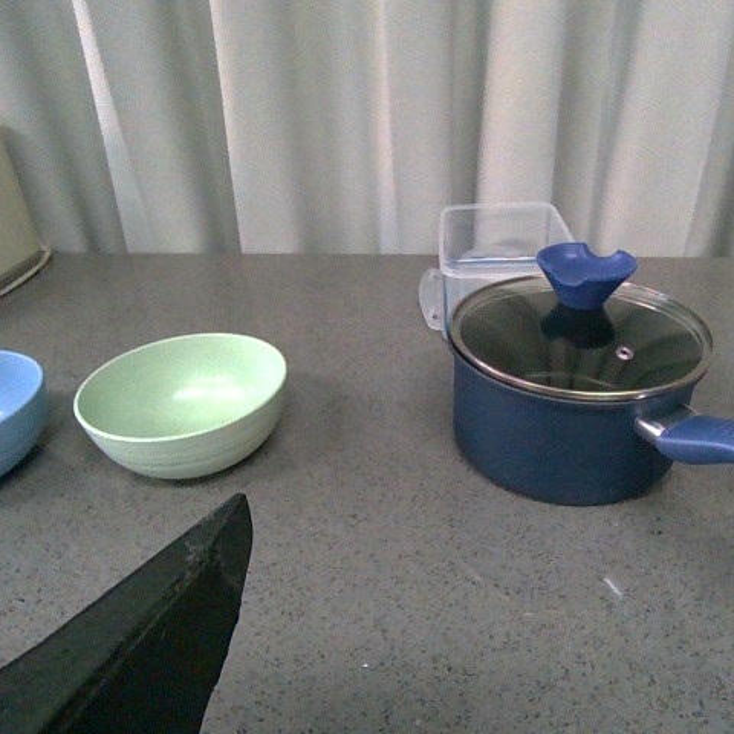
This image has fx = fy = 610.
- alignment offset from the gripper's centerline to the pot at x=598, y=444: right: 81 millimetres, then down: 137 millimetres
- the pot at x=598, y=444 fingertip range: 258 millimetres
